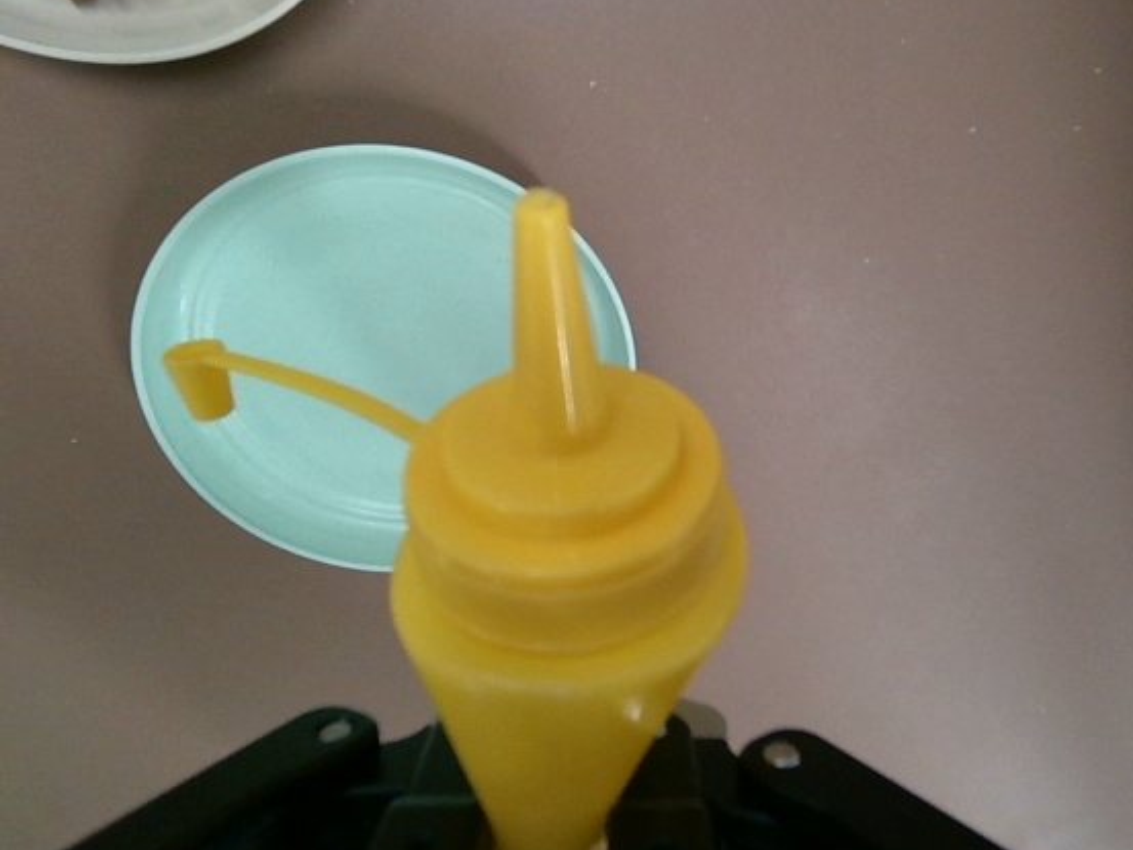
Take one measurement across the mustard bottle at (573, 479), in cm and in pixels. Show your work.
Real span ≈ 4.3 cm
Opposite edges: (391, 598), (692, 403)
Span in pixels = √((692 − 391)² + (598 − 403)²) = 359 px
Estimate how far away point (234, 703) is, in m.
0.429
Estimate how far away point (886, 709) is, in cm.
53.7
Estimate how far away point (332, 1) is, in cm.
28.4
